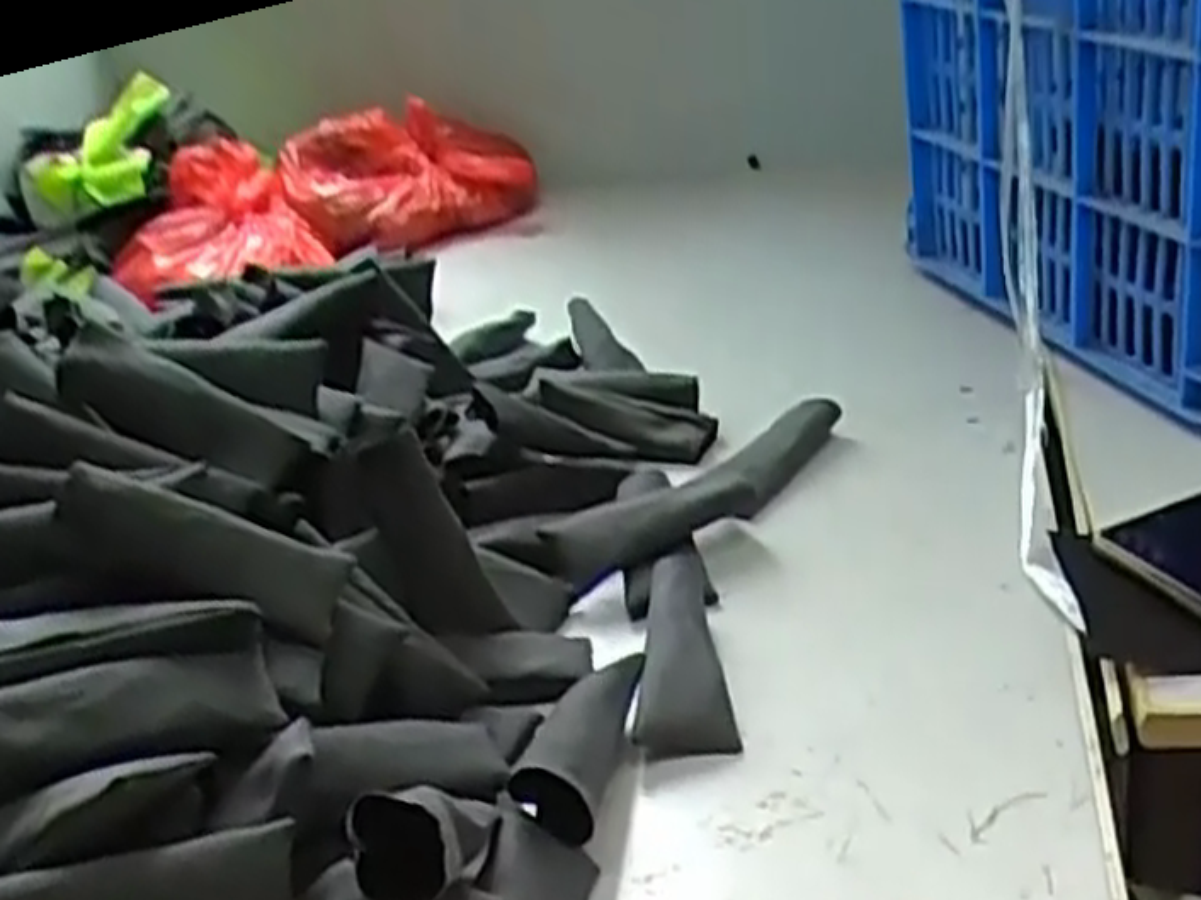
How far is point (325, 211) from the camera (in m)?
1.099
